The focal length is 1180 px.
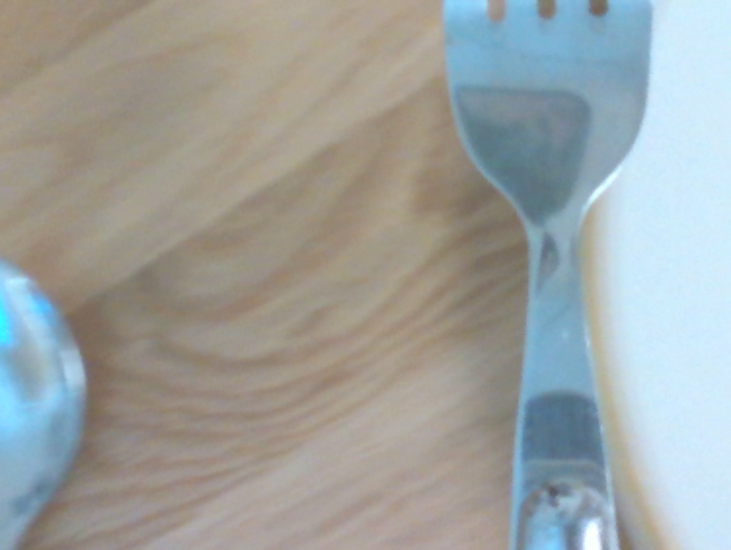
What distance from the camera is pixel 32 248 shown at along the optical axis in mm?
251

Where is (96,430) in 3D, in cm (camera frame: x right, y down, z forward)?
(-5.5, 3.2, 24.3)

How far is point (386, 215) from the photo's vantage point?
243 mm

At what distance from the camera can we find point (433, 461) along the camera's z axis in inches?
9.27

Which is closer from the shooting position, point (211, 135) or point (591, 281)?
point (591, 281)

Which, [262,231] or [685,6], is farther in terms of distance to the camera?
[262,231]

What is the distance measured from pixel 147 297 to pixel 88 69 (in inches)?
2.07

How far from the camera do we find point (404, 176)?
0.24m

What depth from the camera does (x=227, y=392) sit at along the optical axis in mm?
242

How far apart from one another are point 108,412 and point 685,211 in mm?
121

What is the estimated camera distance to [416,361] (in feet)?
0.78

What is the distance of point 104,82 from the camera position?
0.25 m

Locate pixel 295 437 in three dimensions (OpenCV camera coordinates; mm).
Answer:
(-14, 33, 239)

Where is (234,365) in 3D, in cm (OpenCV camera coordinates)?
(-2.7, 1.9, 24.2)

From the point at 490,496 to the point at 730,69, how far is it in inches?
3.62

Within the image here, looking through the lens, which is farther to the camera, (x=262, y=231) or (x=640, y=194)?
(x=262, y=231)

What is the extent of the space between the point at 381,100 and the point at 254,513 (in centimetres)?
8.9

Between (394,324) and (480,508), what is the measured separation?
0.04 meters

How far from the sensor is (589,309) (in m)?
0.21

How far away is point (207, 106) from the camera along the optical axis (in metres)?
0.25

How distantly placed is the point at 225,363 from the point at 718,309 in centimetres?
9.7
